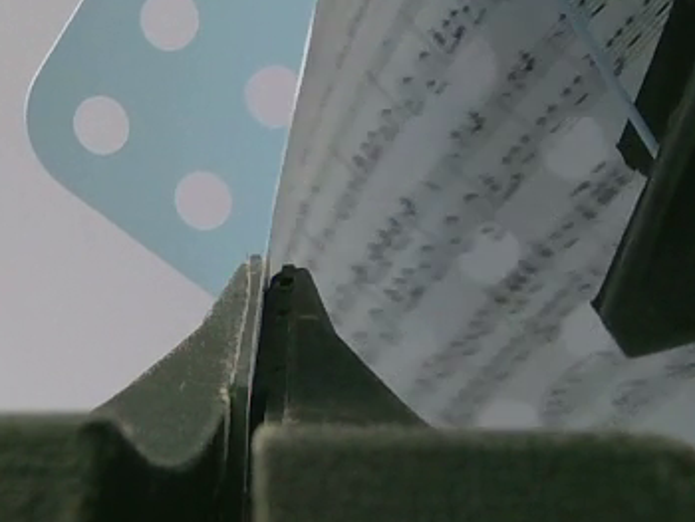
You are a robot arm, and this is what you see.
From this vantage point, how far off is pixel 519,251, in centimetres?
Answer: It's about 25.0 centimetres away.
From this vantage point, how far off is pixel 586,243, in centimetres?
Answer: It's about 24.9 centimetres away.
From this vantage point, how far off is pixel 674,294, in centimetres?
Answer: It's about 15.5 centimetres away.
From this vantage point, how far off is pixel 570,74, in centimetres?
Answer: It's about 23.6 centimetres away.
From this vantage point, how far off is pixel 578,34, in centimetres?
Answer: It's about 23.3 centimetres away.
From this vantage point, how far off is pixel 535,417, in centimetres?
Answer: It's about 26.3 centimetres away.
